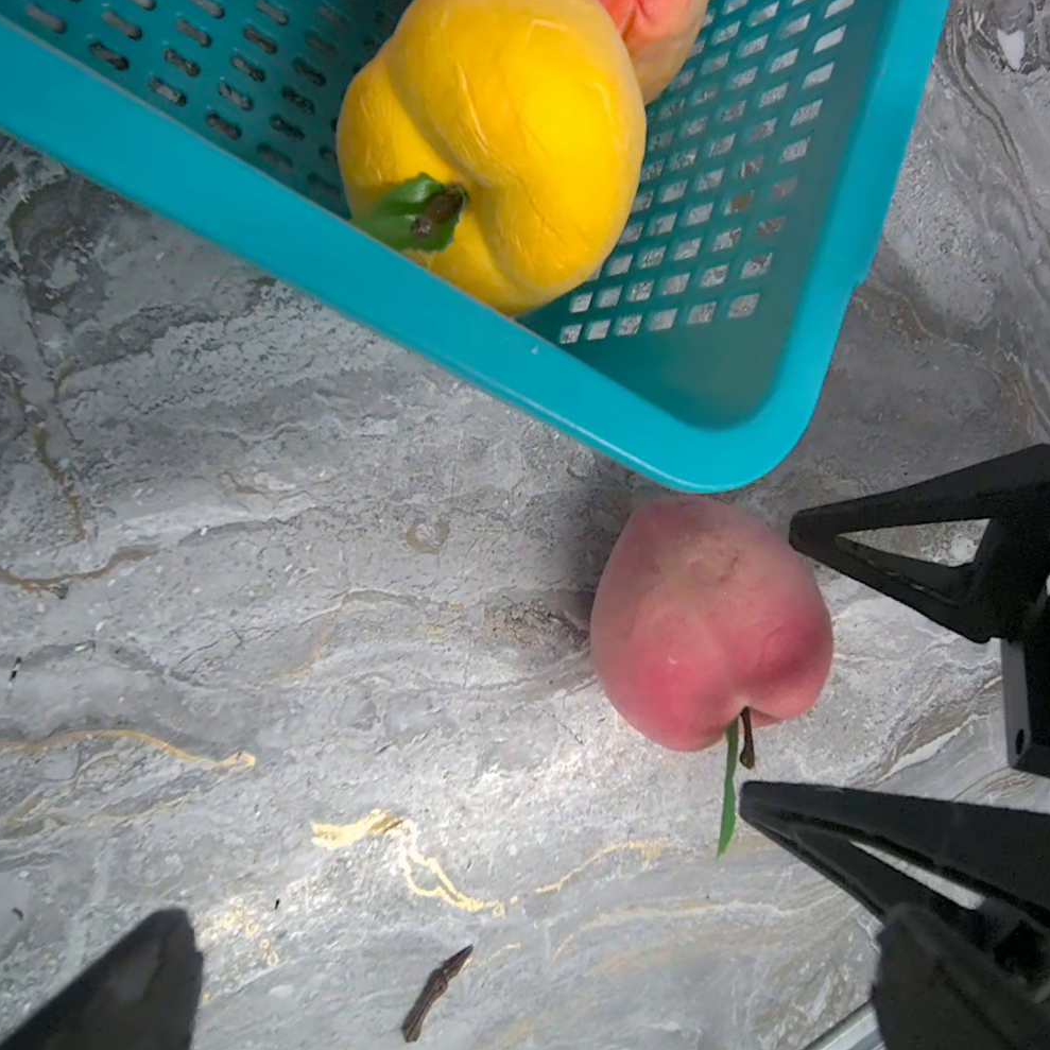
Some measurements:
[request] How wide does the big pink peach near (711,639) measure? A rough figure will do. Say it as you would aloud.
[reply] Seven centimetres.
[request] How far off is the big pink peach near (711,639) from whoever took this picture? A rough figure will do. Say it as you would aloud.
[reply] Twenty-one centimetres.
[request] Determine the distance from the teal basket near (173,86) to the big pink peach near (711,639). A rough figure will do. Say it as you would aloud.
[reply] Twenty-one centimetres.
